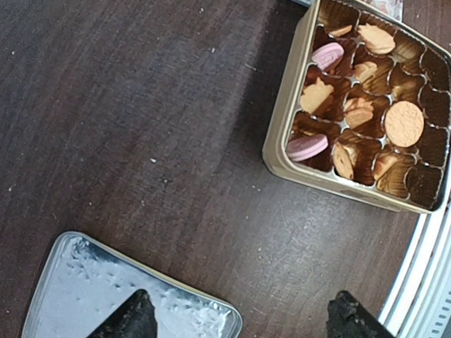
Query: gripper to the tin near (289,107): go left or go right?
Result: right
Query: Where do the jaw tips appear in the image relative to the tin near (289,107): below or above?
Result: below
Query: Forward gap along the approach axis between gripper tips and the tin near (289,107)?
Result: around 16.2 centimeters
